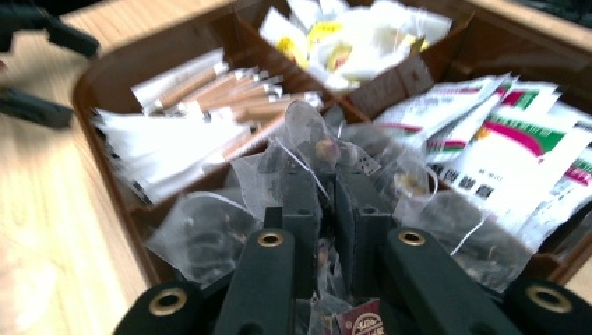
Query: Kindly provide the distance between the point at (524, 43) and the point at (141, 288).
[a] 0.157 metres [b] 0.491 metres [c] 0.278 metres
Result: [c]
Query: Which is closer to where the photo was taken from, the point at (56, 267) or the point at (377, 229)?
[a] the point at (377, 229) [b] the point at (56, 267)
Result: [a]
Query: How much more remote from the camera is the point at (524, 43) than the point at (386, 194)?
[a] 0.031 metres [b] 0.056 metres
Result: [b]
Query: Give me the range from the camera to the point at (141, 288).
[a] 0.304 metres [b] 0.096 metres [c] 0.171 metres
Result: [c]
Query: Order the point at (186, 251) and the point at (518, 208) by distance to the camera: which is closest?
[a] the point at (186, 251) [b] the point at (518, 208)
Result: [a]
